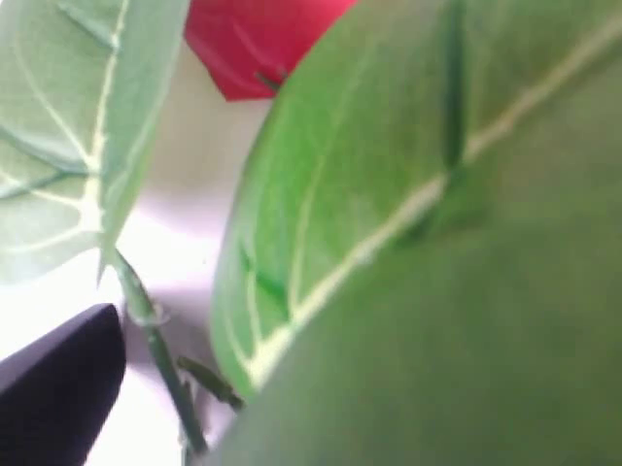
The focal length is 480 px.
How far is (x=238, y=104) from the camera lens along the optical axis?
0.11 metres

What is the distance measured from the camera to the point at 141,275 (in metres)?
0.12

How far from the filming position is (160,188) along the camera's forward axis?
115 mm

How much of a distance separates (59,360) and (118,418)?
0.04 meters

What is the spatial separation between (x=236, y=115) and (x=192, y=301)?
0.157ft

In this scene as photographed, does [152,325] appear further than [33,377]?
Yes

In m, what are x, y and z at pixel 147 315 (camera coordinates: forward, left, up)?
(0.122, 0.041, -0.026)

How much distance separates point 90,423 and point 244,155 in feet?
0.22

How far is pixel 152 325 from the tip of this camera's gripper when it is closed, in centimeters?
4.2

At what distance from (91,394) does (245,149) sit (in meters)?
0.06

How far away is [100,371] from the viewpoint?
10.8cm

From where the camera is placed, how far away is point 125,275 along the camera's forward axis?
0.389 feet

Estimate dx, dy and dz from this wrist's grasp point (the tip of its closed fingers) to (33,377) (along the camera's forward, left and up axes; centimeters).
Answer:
(-3.4, 5.0, 0.3)

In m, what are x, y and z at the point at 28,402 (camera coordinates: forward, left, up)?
(0.084, 0.048, -0.033)

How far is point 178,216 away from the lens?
0.12 meters

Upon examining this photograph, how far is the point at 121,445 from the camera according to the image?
0.426 ft

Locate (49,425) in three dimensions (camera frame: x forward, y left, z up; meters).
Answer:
(0.090, 0.048, -0.040)

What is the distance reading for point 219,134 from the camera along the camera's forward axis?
113 millimetres

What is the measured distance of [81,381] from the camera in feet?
0.33
